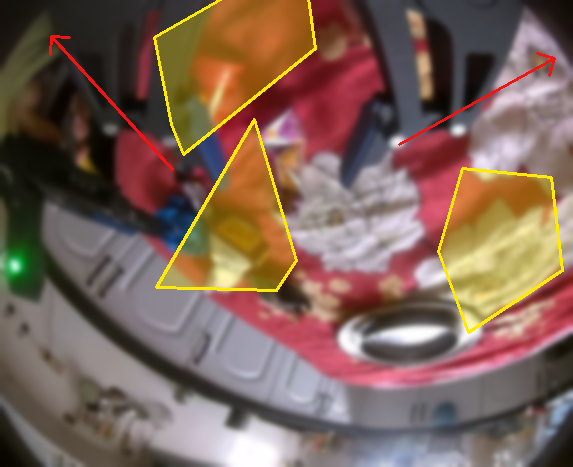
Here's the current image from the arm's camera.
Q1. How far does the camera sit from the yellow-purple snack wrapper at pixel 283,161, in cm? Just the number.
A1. 12.5

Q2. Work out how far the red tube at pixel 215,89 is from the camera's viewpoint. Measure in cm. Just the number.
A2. 10.0

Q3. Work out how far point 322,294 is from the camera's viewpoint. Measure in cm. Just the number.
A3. 23.3

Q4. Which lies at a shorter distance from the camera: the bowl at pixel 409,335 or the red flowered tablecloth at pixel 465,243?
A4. red flowered tablecloth

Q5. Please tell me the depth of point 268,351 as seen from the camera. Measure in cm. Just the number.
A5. 88.7

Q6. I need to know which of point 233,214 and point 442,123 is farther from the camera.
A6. point 233,214

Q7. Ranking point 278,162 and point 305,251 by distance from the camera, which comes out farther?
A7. point 305,251

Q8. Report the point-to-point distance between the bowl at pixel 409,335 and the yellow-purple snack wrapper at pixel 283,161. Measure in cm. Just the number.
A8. 27.1

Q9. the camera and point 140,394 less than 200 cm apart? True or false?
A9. true

